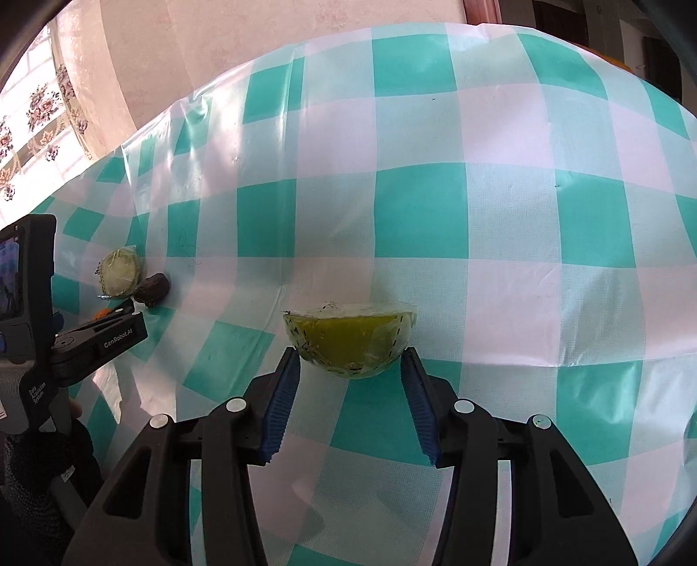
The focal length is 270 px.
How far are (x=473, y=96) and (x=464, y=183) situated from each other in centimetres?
6.2

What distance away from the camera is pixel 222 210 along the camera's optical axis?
0.665 feet

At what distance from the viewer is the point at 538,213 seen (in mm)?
119

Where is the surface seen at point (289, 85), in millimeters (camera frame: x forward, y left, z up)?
(163, 48, 159)

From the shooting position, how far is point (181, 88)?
1.696 ft

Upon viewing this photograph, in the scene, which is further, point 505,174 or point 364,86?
point 364,86

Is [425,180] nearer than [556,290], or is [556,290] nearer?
[556,290]

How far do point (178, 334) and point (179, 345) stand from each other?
14mm

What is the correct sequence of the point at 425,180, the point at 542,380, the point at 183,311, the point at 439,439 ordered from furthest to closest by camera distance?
the point at 183,311 > the point at 425,180 > the point at 542,380 > the point at 439,439

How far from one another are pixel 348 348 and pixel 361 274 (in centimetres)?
7.7

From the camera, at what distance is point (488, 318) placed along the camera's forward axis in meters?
0.131

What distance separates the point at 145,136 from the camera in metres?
0.246

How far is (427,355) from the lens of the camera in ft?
0.449

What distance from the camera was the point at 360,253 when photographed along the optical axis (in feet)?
0.542

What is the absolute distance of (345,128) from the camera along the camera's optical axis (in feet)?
0.517

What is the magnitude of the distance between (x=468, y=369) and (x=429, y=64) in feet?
0.638

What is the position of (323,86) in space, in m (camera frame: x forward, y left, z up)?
(0.155, 0.020, 0.148)
